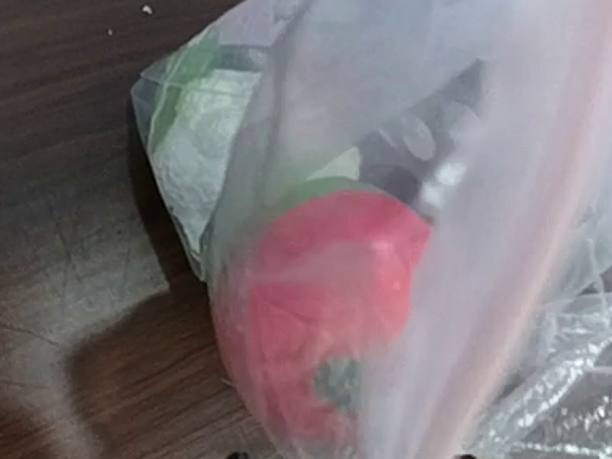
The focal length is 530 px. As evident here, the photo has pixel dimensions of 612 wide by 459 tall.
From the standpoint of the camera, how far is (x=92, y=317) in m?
0.250

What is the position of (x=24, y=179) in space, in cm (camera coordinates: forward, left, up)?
(25.4, 14.9, 2.5)

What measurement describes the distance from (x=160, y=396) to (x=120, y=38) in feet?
0.691

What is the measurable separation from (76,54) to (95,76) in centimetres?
2.0

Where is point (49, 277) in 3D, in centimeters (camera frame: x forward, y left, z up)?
(24.6, 12.9, -2.5)

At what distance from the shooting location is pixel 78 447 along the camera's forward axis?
0.227m

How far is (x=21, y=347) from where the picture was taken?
0.754ft

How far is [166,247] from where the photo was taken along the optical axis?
0.279 m

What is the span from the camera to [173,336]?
266mm

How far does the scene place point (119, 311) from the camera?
25.8 cm

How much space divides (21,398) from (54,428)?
21mm

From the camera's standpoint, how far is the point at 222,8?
1.127 ft

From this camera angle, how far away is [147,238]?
0.276m

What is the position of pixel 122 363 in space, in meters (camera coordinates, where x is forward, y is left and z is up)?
(0.250, 0.092, -0.067)

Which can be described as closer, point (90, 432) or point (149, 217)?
point (90, 432)

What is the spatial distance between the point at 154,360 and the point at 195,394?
0.090 ft

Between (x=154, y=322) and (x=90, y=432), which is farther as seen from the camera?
(x=154, y=322)

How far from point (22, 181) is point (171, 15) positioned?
0.486 feet

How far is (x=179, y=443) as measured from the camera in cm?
24.9
